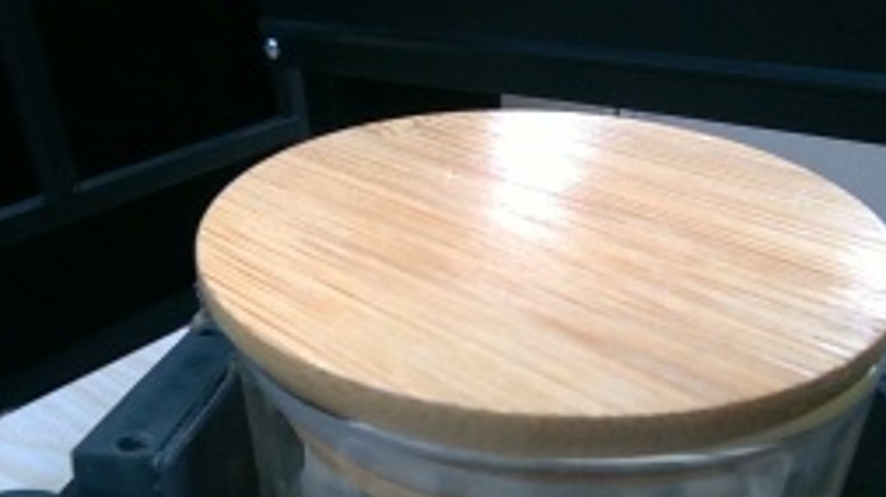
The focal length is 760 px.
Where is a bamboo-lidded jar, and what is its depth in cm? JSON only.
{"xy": [555, 306], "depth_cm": 6.5}
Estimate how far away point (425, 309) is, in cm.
6.5
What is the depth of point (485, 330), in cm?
6.2
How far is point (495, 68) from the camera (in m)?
0.292
